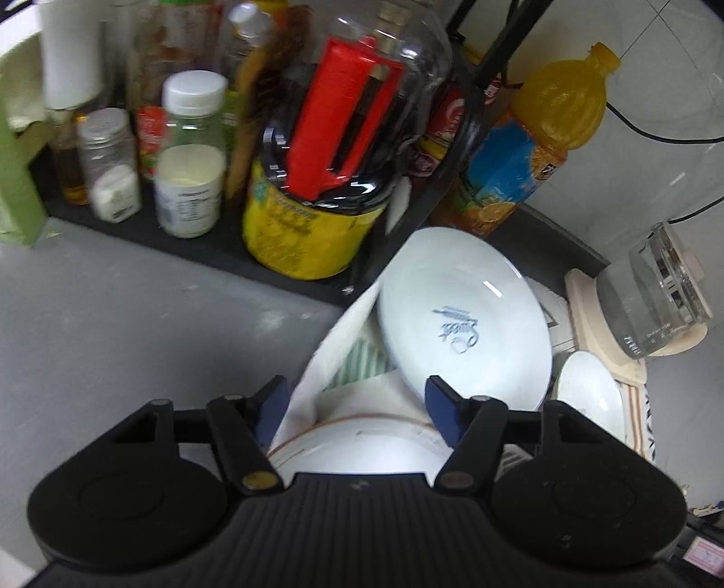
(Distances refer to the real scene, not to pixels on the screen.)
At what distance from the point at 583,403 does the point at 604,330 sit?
0.103m

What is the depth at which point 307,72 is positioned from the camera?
0.148 m

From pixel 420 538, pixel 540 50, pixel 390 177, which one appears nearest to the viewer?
pixel 420 538

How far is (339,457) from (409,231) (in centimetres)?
15.2

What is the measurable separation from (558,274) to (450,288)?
228 mm

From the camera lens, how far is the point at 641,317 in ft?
1.016

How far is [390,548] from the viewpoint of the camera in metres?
0.042

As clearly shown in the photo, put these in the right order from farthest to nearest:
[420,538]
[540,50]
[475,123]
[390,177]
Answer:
[540,50], [390,177], [475,123], [420,538]

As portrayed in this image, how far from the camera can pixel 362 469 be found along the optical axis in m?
0.210

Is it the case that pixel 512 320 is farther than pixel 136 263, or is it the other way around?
pixel 512 320

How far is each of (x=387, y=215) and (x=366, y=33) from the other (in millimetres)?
159

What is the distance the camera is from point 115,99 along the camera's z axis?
173 mm

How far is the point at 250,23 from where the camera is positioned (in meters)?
0.133

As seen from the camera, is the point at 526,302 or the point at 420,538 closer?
the point at 420,538

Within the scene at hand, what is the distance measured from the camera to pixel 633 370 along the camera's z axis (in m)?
0.392

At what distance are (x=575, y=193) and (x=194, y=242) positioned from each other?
46.2 cm

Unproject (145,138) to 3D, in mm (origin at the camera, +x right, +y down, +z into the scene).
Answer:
(-164, -124, 199)

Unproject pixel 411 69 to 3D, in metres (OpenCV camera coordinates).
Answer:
(0.028, -0.121, 0.145)

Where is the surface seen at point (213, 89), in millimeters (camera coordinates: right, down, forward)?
(-87, -126, 159)

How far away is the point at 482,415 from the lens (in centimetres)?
8.8

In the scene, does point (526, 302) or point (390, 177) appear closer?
point (390, 177)

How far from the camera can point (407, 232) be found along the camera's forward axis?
0.639 feet

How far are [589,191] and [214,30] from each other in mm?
469
